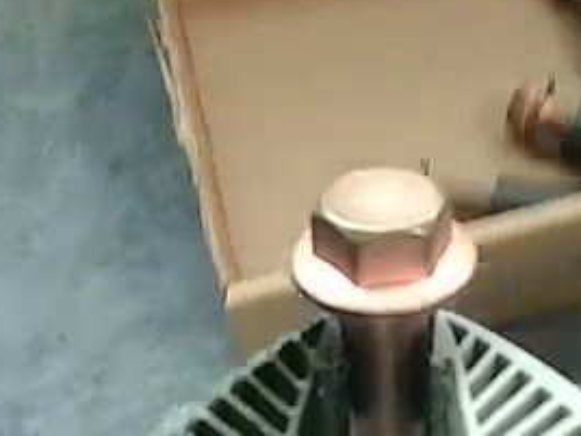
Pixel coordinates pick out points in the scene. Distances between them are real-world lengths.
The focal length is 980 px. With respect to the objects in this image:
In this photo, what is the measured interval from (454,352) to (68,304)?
0.19 meters

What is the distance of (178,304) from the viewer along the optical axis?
284mm

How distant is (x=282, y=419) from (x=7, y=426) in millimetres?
181

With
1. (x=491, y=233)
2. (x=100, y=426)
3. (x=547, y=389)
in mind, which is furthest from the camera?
(x=100, y=426)

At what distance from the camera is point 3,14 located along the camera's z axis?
0.35 m

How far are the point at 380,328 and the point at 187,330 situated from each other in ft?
0.57

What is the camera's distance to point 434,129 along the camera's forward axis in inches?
11.92

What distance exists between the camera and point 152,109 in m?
0.32

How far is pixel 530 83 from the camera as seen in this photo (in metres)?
0.29

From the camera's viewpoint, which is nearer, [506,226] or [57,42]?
[506,226]

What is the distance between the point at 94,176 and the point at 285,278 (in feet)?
0.35

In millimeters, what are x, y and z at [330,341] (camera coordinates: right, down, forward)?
(5, 15, 120)

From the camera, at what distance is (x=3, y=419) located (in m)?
0.27

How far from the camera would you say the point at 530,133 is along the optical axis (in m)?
0.29

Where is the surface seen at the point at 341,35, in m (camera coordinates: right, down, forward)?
(0.017, -0.061, 0.325)

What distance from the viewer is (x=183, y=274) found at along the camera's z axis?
290 mm

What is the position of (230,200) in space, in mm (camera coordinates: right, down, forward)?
(-18, -5, 297)

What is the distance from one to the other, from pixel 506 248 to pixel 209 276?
0.09 metres

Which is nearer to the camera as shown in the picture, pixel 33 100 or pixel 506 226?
pixel 506 226

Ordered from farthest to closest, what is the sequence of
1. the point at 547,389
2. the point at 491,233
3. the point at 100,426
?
the point at 100,426 > the point at 491,233 > the point at 547,389

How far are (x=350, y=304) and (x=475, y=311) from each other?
0.518 feet

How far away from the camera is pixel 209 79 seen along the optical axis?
0.32 m

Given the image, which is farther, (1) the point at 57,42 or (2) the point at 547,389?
(1) the point at 57,42
